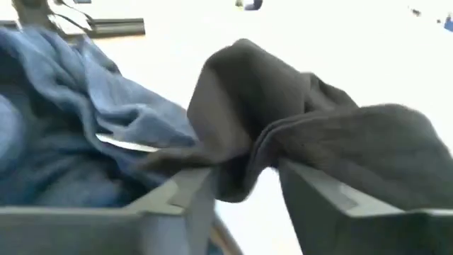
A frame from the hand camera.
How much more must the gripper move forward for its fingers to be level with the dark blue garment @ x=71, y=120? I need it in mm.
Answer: 21 mm.
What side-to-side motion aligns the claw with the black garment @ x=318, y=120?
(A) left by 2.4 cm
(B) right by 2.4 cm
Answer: B
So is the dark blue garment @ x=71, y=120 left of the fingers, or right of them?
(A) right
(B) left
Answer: B
